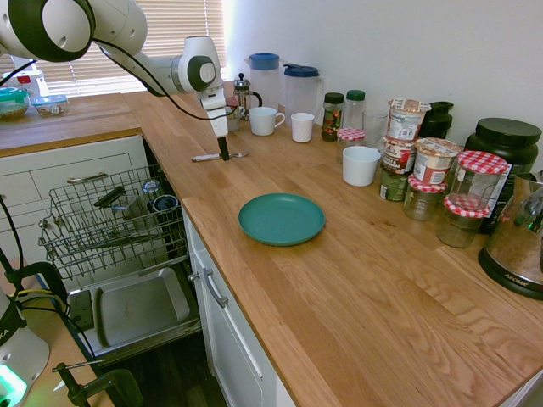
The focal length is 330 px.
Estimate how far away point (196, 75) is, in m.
0.802
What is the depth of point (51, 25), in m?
0.433
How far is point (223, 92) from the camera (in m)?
0.916
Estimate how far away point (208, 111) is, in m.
0.894
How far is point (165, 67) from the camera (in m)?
0.812
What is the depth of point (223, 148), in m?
0.988
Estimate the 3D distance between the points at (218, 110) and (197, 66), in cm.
13.1
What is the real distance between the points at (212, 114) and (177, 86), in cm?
11.5
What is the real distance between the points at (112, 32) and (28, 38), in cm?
17.6
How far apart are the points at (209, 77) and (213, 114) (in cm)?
9.6
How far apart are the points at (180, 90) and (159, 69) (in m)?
0.069
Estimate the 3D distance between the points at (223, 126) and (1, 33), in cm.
51.9
